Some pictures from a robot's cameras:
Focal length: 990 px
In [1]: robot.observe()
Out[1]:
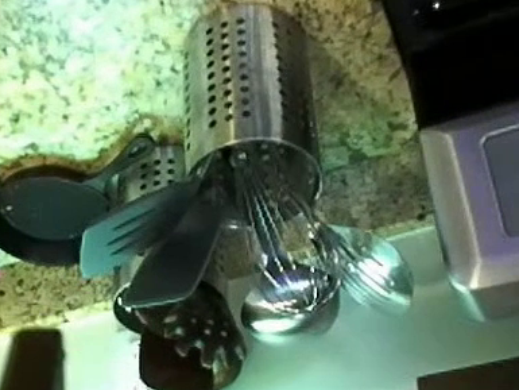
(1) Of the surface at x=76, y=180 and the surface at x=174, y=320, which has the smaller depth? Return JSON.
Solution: {"estimate": "surface at x=174, y=320"}
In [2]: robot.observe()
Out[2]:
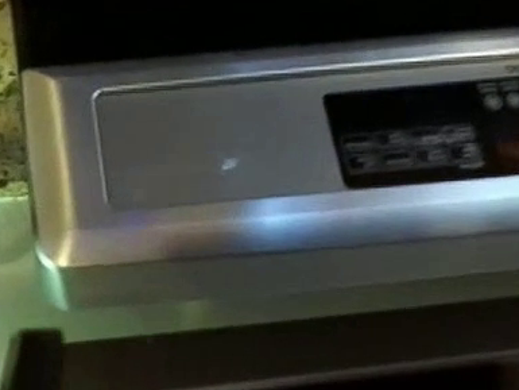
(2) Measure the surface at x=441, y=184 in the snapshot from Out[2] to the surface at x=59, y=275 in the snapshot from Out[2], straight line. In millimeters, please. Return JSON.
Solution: {"estimate_mm": 272}
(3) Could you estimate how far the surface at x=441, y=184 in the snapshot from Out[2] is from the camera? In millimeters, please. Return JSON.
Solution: {"estimate_mm": 710}
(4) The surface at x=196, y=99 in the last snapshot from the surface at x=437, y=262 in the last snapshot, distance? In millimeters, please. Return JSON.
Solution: {"estimate_mm": 209}
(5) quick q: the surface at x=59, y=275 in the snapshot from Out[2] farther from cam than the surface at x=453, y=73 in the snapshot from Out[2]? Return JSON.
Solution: {"estimate": false}
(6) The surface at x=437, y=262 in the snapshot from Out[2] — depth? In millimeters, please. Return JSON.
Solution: {"estimate_mm": 717}
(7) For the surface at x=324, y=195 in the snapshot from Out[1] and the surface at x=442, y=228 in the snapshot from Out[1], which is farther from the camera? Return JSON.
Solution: {"estimate": "surface at x=324, y=195 in the snapshot from Out[1]"}
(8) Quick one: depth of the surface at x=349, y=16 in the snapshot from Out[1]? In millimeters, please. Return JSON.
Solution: {"estimate_mm": 953}
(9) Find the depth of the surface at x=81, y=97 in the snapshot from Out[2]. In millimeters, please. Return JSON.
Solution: {"estimate_mm": 714}
